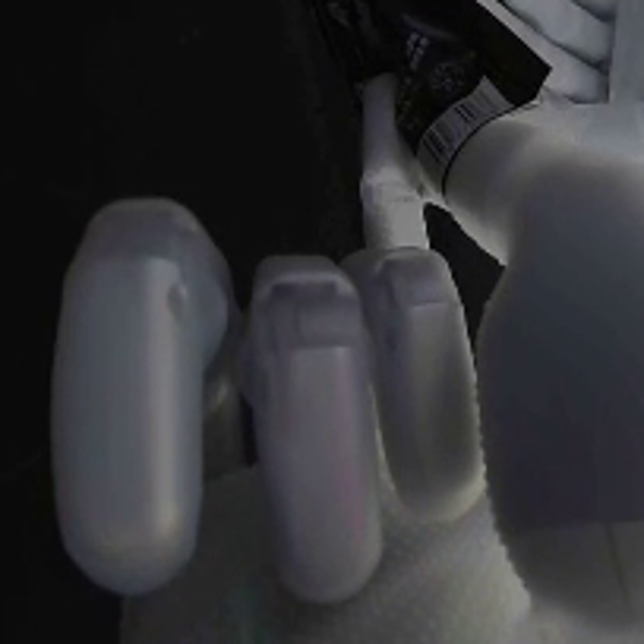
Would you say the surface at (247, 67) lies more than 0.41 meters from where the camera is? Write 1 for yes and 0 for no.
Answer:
1
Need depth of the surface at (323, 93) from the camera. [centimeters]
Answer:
55.8 centimeters
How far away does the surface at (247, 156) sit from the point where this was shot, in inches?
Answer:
20.5 inches
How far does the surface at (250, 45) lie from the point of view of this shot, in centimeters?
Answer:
50.8 centimeters
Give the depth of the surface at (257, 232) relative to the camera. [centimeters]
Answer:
53.6 centimeters
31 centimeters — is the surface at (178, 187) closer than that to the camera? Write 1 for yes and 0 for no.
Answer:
0
